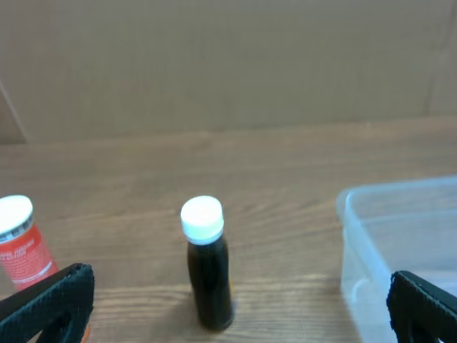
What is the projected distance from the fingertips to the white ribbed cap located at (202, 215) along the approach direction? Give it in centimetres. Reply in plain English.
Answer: Projected onto the approach axis, the distance from the fingertips to the white ribbed cap located at (202, 215) comes to 10.9 centimetres.
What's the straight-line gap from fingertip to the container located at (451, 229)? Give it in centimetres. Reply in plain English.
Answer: The distance separating the container located at (451, 229) from the fingertips is 27.2 centimetres.
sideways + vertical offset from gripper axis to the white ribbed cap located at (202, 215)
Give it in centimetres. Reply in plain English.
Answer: To center the white ribbed cap located at (202, 215) on the tool axis, the gripper moves 2.6 centimetres left and 5.0 centimetres down.
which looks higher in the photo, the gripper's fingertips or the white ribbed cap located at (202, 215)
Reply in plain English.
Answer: The white ribbed cap located at (202, 215) is higher in the photo.
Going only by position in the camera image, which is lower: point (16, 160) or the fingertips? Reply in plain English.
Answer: In the camera image, the fingertips appear lower than point (16, 160).
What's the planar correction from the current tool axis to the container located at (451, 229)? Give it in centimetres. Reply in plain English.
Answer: The sideways and vertical offset from the gripper's axis to the container located at (451, 229) is 19.6 centimetres right and 10.0 centimetres down.
